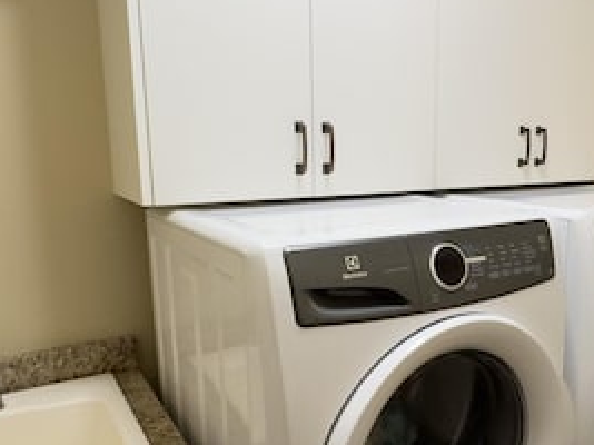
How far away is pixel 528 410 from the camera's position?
1051 millimetres

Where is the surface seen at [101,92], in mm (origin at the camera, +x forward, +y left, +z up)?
(1481, 449, 303)

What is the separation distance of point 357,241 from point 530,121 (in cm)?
97

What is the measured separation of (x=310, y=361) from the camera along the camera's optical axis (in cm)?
82

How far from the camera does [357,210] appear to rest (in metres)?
1.24

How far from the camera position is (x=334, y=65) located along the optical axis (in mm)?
1309

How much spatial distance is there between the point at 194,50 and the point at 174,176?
0.81 ft

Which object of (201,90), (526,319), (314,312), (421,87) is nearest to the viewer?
(314,312)

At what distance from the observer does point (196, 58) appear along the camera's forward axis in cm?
118

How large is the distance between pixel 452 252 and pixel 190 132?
575mm

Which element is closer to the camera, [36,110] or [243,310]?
[243,310]

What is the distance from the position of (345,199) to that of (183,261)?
0.44 m

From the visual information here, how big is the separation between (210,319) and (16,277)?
0.63m

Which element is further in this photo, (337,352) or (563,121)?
(563,121)

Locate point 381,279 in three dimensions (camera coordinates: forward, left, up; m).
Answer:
(0.87, -0.14, -0.09)

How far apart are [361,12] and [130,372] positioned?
1040 millimetres

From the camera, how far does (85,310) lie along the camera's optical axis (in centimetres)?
151

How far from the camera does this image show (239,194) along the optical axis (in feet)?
4.11

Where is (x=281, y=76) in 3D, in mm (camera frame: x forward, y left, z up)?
(1256, 20, 301)

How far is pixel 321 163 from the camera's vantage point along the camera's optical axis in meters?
1.32

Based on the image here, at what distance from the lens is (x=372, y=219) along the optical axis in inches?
42.1

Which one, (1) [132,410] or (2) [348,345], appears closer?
(2) [348,345]

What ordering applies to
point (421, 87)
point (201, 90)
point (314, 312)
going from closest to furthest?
point (314, 312), point (201, 90), point (421, 87)
